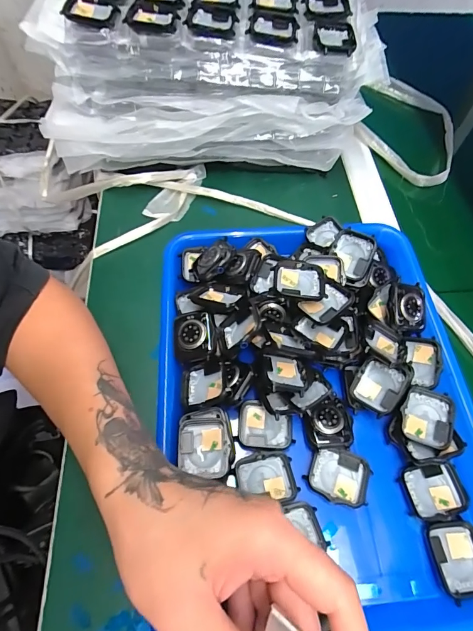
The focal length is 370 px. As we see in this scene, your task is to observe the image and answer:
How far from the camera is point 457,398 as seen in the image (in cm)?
30.4

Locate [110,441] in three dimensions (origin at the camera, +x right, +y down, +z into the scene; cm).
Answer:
(-7.2, 7.2, 22.2)

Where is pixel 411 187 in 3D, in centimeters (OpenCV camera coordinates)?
(22.1, -16.2, 45.9)

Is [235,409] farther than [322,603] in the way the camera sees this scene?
Yes

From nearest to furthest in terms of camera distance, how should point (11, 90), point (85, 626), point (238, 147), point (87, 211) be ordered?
point (85, 626) < point (238, 147) < point (87, 211) < point (11, 90)

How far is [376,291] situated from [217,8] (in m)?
0.312

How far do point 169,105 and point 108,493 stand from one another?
0.364 meters

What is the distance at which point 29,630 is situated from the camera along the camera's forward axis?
0.299 m

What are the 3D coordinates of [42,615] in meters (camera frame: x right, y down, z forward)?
(-0.129, 0.199, 0.265)

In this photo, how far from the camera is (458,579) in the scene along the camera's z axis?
0.866 ft

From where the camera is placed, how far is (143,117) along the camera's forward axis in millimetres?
400

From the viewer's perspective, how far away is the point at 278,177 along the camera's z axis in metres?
0.457

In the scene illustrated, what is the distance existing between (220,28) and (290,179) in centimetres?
17.6

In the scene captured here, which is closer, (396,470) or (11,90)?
(396,470)

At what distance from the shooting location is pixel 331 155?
0.419 meters

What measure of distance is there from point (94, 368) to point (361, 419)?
219 mm

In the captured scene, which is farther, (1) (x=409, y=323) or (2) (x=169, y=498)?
(1) (x=409, y=323)

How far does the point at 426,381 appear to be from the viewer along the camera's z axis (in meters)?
0.319

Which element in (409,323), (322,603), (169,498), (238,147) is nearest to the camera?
(322,603)

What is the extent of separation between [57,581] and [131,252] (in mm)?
283

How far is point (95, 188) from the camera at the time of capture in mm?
453

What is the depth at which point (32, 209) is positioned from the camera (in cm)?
95.6

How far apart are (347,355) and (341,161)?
0.803ft
